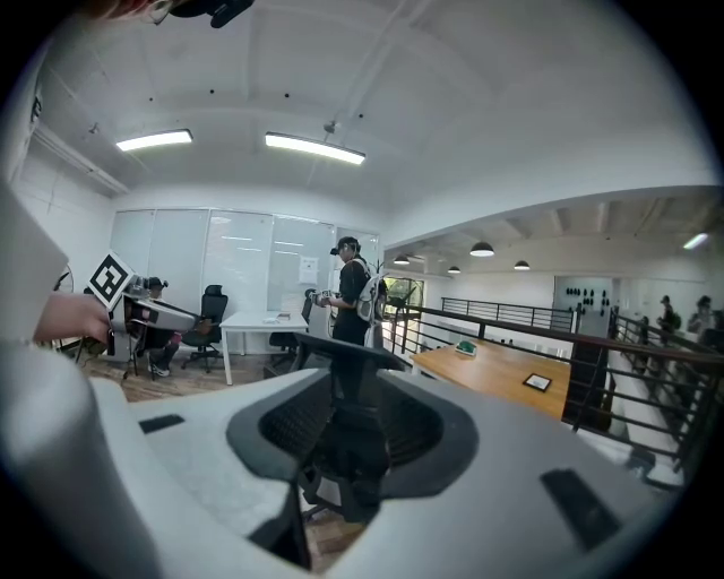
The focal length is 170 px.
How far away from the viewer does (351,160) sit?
1819 mm

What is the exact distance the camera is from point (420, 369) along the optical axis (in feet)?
3.635

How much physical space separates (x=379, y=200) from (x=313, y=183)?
1.368 meters

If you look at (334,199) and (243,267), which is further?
(334,199)

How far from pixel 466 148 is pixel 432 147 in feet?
2.352

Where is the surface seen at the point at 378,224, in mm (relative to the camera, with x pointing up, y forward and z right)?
(1308, 3355, 466)

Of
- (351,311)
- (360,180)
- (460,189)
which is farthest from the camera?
(360,180)

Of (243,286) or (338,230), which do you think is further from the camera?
(338,230)

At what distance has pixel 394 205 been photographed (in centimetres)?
328.7

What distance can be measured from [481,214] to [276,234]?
116.56 inches

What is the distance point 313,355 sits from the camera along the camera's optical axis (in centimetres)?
45.8

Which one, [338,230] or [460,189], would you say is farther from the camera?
[338,230]

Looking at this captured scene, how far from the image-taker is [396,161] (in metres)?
2.630

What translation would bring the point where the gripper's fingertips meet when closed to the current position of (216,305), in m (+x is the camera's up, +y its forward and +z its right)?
(-0.201, 1.943, -1.985)

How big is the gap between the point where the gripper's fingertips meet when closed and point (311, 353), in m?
0.398

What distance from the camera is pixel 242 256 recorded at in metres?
2.442

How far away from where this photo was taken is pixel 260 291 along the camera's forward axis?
2599 mm

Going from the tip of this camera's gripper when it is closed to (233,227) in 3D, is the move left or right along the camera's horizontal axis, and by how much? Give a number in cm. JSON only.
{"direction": "left", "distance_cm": 197.0}

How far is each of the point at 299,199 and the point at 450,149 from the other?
8.390ft

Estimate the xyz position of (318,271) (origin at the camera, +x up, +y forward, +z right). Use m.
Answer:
(0.285, 2.933, -0.650)

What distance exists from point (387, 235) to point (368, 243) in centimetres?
46.9

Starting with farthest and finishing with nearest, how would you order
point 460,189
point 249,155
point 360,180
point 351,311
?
point 360,180, point 249,155, point 460,189, point 351,311

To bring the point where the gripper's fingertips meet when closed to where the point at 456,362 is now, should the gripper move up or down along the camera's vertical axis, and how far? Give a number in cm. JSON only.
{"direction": "down", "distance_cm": 48.6}

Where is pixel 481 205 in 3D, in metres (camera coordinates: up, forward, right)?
(0.998, 1.659, 1.509)

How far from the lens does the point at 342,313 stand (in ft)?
4.798

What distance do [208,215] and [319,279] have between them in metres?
2.194

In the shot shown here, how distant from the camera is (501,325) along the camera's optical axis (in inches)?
58.01
